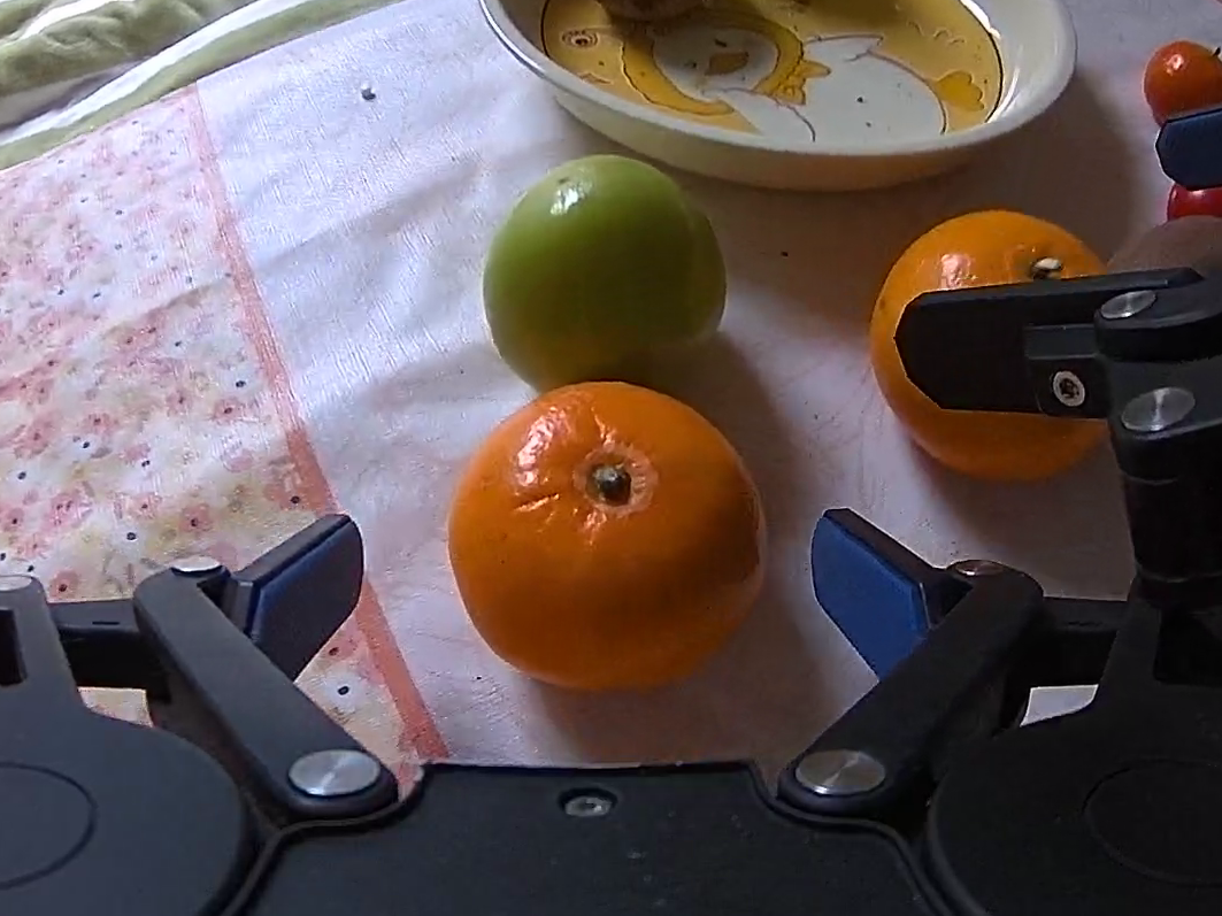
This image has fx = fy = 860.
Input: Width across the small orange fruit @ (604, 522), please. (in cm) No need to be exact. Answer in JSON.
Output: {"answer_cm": 5}
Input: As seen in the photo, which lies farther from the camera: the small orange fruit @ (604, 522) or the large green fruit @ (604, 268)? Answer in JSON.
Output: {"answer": "large green fruit"}
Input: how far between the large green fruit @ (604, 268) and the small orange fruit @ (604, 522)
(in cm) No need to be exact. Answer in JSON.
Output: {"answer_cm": 6}
